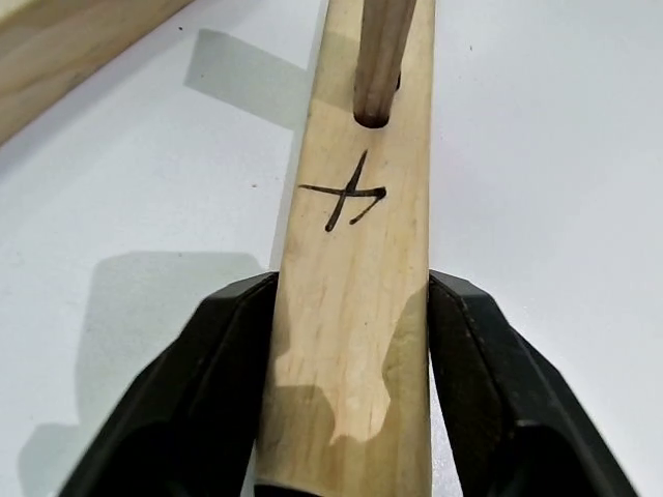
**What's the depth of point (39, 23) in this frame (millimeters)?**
The depth is 81 millimeters.

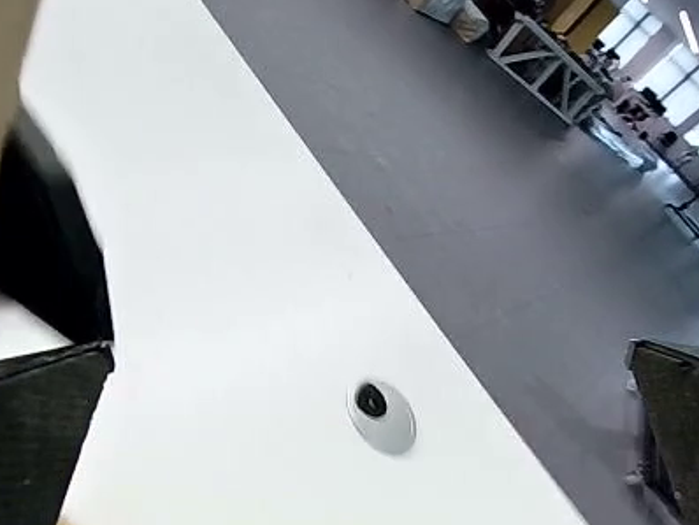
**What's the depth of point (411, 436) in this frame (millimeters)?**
The depth is 350 millimeters.

